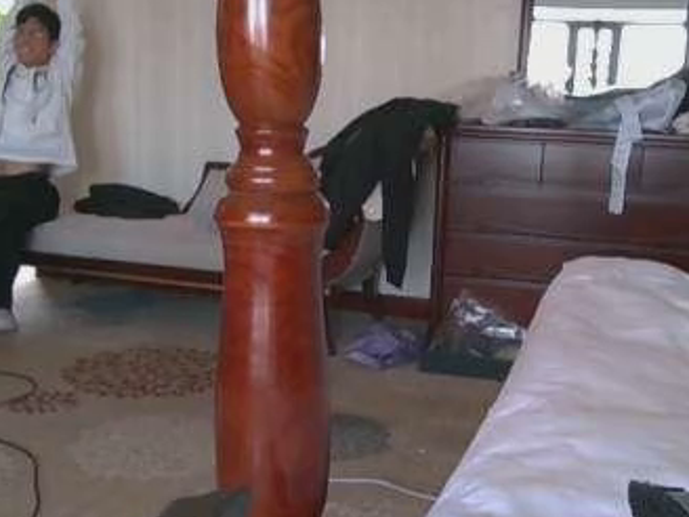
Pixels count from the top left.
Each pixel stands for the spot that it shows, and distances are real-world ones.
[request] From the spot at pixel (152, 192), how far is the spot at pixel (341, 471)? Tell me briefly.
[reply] roughly 2.39 m
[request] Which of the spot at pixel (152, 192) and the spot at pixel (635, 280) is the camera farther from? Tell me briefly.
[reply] Looks like the spot at pixel (152, 192).
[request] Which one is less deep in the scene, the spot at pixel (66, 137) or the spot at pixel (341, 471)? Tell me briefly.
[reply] Closer: the spot at pixel (341, 471)
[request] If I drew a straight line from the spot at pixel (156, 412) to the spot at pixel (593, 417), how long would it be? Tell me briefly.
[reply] Straight line: 1.95 m.
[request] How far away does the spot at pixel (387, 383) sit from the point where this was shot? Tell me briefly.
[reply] 2.86 m from the camera.
